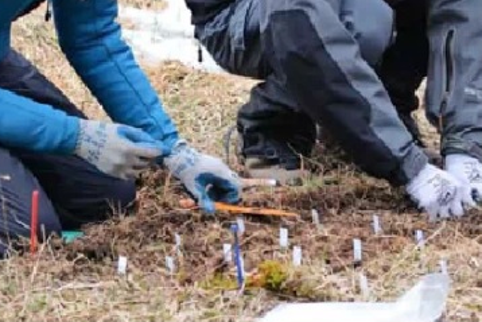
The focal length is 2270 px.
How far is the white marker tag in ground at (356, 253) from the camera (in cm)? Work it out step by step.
Opposite edges: (357, 238), (357, 264)
True size ≈ 6.3 cm
Size in the image = 264 - 238 = 26 px
Distance from the camera = focal length × true size / size in the image = 2270 × 6.3 / 26 = 550.0 cm
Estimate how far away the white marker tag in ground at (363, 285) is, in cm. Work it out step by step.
Opposite edges: (360, 270), (366, 300)
True size ≈ 6.7 cm
Size in the image = √((366 - 360)² + (300 - 270)²) = 31 px
Distance from the camera = focal length × true size / size in the image = 2270 × 6.7 / 31 = 490.6 cm
